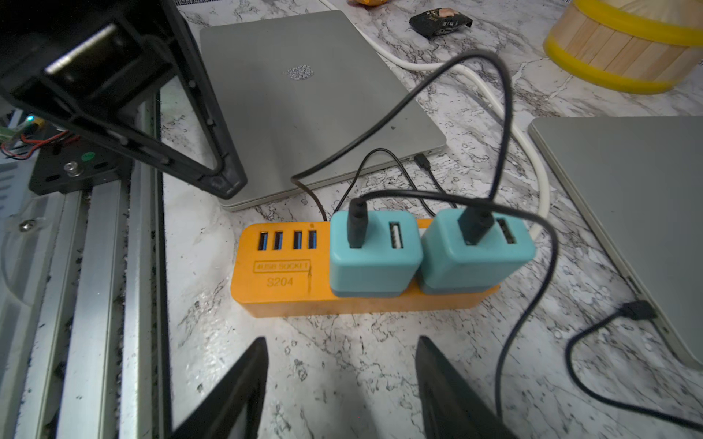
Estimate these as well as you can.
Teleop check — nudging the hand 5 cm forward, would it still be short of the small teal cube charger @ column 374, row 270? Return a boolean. False
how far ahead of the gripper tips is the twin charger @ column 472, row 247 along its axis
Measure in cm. 2.9 cm along the approach axis.
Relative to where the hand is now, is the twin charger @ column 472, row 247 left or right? Should be right.
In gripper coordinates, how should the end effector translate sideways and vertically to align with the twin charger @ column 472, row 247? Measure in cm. It's 5.7 cm to the right and 2.6 cm up.
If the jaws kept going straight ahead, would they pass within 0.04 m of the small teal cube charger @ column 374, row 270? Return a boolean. True
